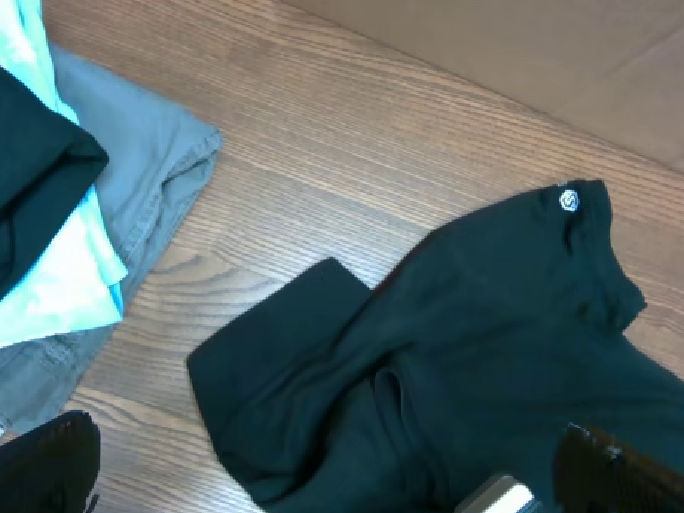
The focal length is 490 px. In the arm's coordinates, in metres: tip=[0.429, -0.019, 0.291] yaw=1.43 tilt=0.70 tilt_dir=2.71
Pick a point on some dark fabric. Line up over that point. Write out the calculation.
Dark fabric: at (390, 393)
Where the gripper would land: (239, 388)
Offset right in the picture ≈ 0.120 m
Offset up in the picture ≈ -0.003 m
Picture right, in the arm's axes = (cos(yaw), sin(yaw)) = (cos(1.43), sin(1.43)) = (0.140, 0.990)
Picture up, in the arm's axes = (-sin(yaw), cos(yaw)) = (-0.990, 0.140)
Move = offset right · picture right + offset up · picture up = 0.120 · (0.140, 0.990) + (-0.003) · (-0.990, 0.140) = (0.020, 0.118) m
Target = tip + move = (0.429, -0.019) + (0.020, 0.118) = (0.449, 0.099) m
Length of the move = √(0.020² + 0.118²) = 0.120 m
Already lined up (within 0.02 m)? 0.120 ≥ 0.02, so no
